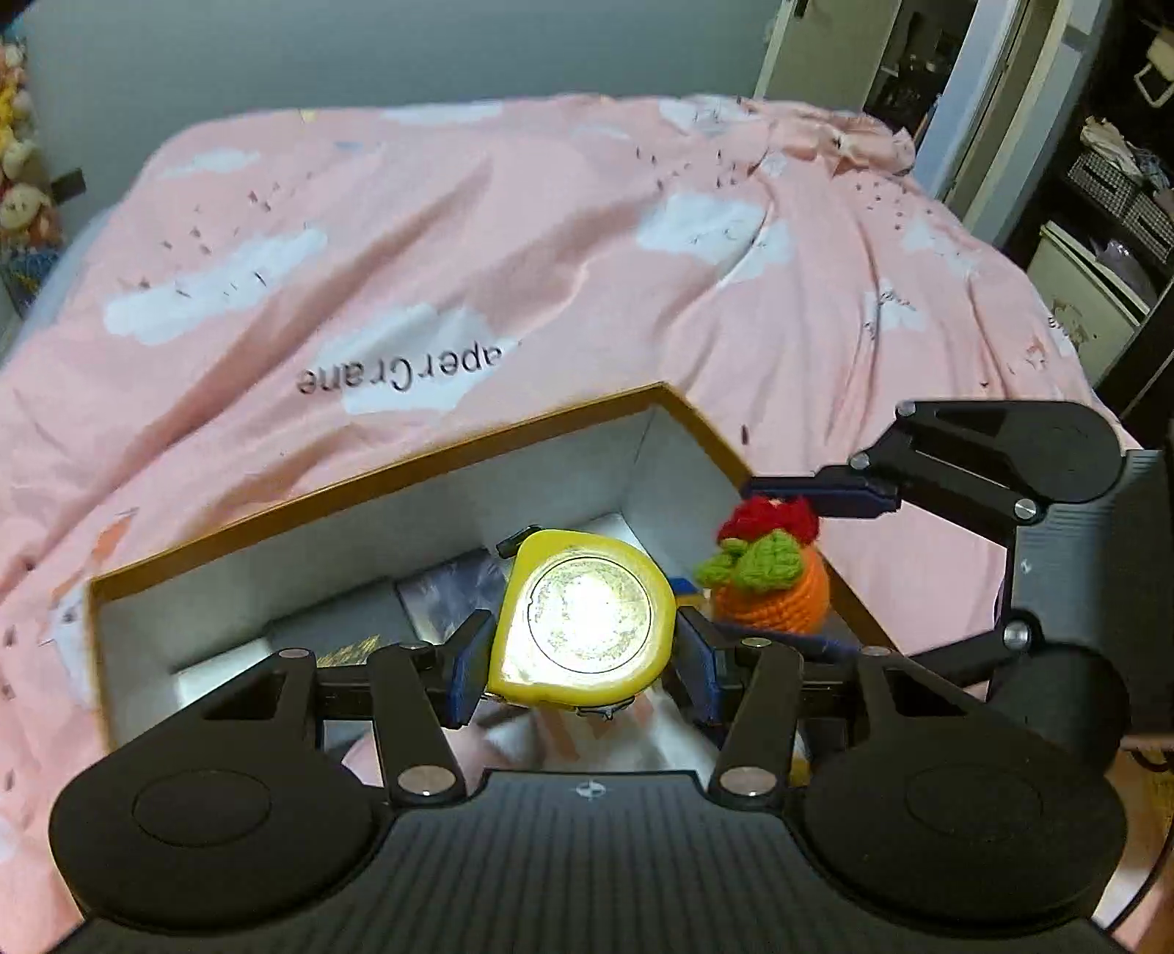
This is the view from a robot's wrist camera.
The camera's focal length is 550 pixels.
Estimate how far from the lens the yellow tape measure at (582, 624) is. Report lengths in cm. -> The depth is 13.7 cm.
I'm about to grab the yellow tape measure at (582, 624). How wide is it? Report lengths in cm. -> 4.5 cm wide.
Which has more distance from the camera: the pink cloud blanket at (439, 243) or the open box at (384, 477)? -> The pink cloud blanket is further.
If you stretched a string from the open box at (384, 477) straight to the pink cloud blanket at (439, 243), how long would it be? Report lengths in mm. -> They're about 264 mm apart.
